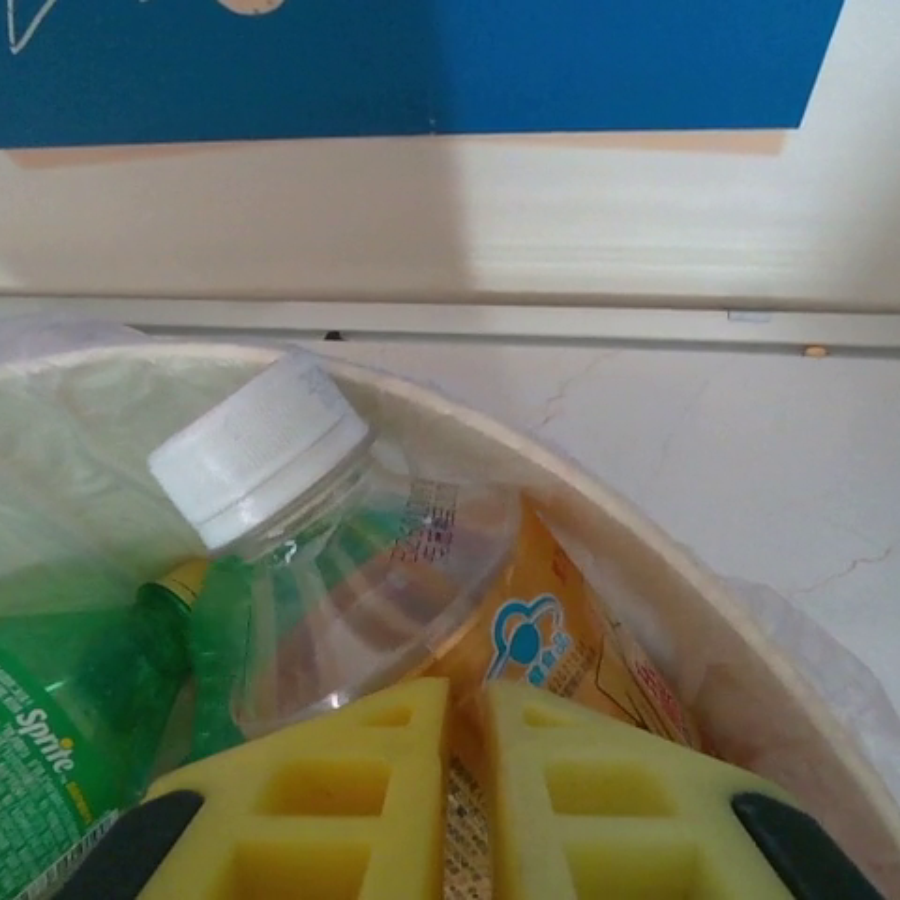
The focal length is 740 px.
If this scene were split into depth-ordered layers for compositing, would the layer for the thin plastic liner sit below the layer for the white cap at column 259, row 450?
Answer:
yes
Moving the thin plastic liner only sideways to close the gap with the white cap at column 259, row 450, does it go left or right?
Answer:
right
Turn the image a quarter turn counterclockwise. Which of the thin plastic liner or the green bottle at column 8, row 745 would then be further left?
Answer:
the thin plastic liner
If this image loads line by line from the bottom up, which of the green bottle at column 8, row 745 or the thin plastic liner appears on screen first?
Answer:
the green bottle
Flicking between left and right images of a stereo camera here, which would appear to jump more: the white cap at column 259, row 450 or the thin plastic liner?
Answer:
the white cap
If this image were split down the middle into two tiles, which tile would hold the green bottle at column 8, row 745, left or right?
Answer:
left
